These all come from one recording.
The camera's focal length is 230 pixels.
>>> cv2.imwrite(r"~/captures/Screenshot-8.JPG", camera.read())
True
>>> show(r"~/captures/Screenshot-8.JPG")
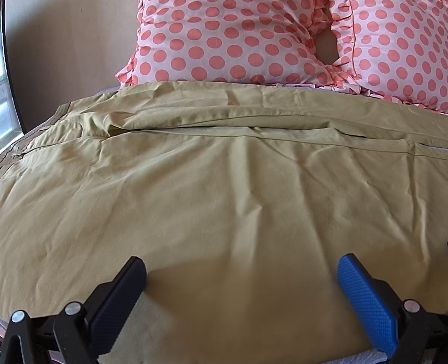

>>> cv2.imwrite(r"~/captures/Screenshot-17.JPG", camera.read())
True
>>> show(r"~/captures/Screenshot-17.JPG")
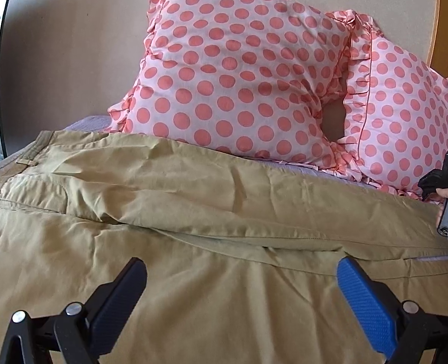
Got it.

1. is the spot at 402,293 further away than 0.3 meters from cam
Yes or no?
No.
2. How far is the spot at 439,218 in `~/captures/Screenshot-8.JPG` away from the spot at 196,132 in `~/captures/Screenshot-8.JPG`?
0.244 meters.
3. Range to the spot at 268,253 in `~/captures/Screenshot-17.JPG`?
0.210 meters.
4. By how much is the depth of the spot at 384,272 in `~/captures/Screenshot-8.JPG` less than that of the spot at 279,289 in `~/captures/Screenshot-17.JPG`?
0.080 meters.
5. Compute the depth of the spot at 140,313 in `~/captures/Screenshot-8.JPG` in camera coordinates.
0.093 meters.
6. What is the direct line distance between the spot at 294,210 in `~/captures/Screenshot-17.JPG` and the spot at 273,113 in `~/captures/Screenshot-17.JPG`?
0.191 meters.
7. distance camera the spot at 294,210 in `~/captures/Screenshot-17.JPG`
0.289 meters.
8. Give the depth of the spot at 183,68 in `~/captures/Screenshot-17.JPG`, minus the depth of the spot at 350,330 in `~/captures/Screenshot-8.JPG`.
0.294 meters.
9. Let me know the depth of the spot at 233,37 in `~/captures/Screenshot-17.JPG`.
0.382 meters.
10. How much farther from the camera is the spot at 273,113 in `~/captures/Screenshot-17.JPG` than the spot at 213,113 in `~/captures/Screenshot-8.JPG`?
0.157 meters.
